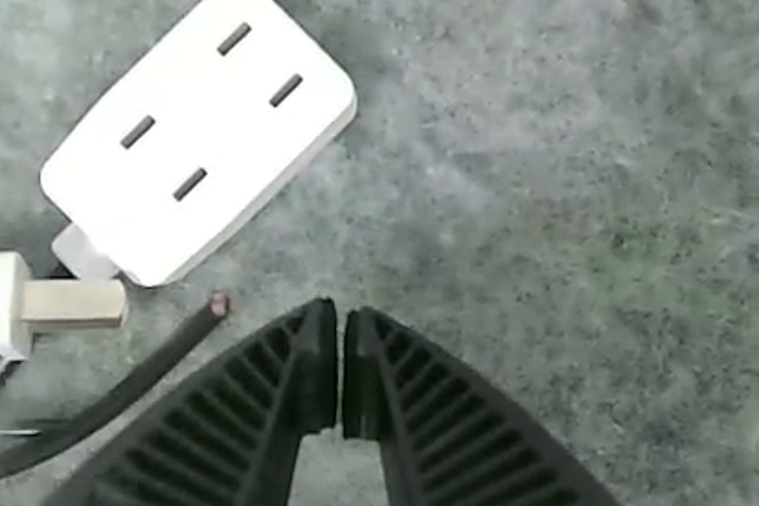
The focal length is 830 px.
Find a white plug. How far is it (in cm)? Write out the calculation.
Location: (237, 98)
Endpoints: (65, 264), (305, 33)
Apparent size = sqrt((305 - 65)^2 + (264 - 33)^2) = 333 px
Physical size ≈ 5.8 cm
Distance = focal length * physical size / apparent size = 830 * 5.8 / 333 = 14.5 cm
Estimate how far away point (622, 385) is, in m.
0.16
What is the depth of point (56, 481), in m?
0.15
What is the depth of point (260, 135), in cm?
14.0
